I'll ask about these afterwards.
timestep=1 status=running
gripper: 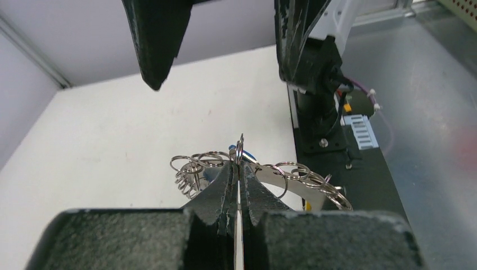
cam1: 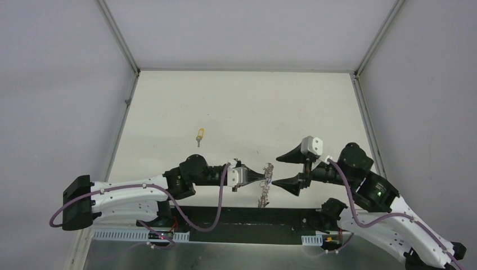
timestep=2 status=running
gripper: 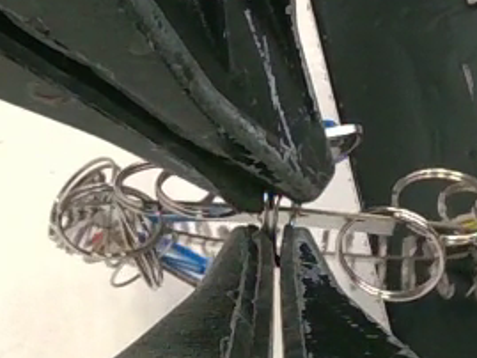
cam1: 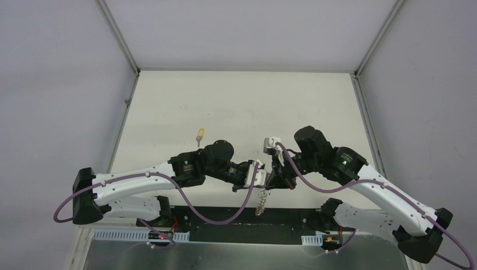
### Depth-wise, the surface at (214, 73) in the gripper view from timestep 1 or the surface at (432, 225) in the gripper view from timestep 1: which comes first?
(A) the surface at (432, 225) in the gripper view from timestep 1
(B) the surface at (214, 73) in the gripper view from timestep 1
(A) the surface at (432, 225) in the gripper view from timestep 1

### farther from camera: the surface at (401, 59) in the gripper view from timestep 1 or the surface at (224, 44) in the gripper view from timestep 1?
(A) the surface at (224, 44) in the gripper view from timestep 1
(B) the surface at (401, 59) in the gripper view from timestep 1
(A) the surface at (224, 44) in the gripper view from timestep 1

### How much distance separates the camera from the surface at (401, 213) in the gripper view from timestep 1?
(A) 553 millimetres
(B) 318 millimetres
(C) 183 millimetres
(B) 318 millimetres

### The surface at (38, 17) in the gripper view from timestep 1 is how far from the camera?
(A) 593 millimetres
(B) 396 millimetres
(A) 593 millimetres

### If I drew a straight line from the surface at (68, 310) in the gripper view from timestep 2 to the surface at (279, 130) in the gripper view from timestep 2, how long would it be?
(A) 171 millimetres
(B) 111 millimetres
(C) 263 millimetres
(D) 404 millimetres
(C) 263 millimetres

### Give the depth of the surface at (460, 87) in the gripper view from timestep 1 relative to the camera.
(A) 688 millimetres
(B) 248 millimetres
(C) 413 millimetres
(C) 413 millimetres

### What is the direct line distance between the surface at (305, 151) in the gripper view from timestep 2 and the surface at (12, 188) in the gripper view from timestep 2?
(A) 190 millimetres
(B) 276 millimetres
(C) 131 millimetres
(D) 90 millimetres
(B) 276 millimetres

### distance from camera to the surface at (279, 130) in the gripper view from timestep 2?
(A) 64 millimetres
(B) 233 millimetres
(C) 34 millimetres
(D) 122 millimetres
(D) 122 millimetres

